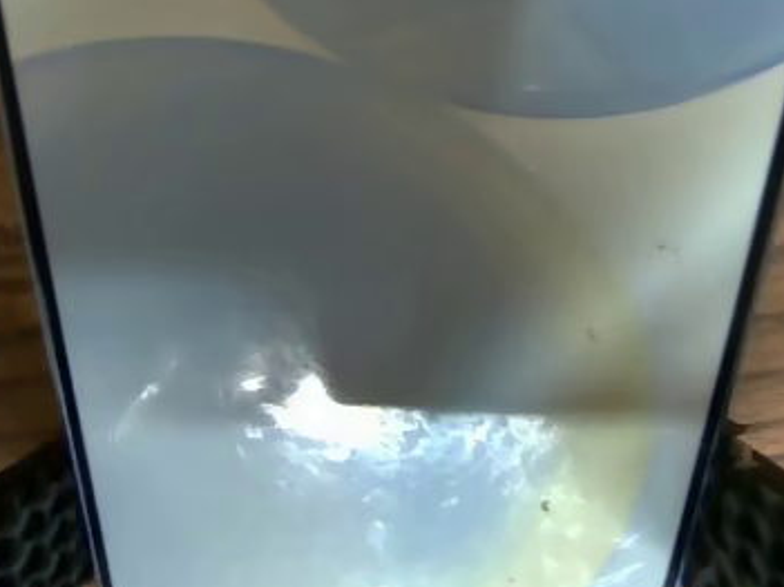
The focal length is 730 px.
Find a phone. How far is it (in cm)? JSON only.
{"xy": [403, 77], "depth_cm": 6.7}
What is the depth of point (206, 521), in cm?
8.9
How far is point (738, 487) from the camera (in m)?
0.083
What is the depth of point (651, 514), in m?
0.088
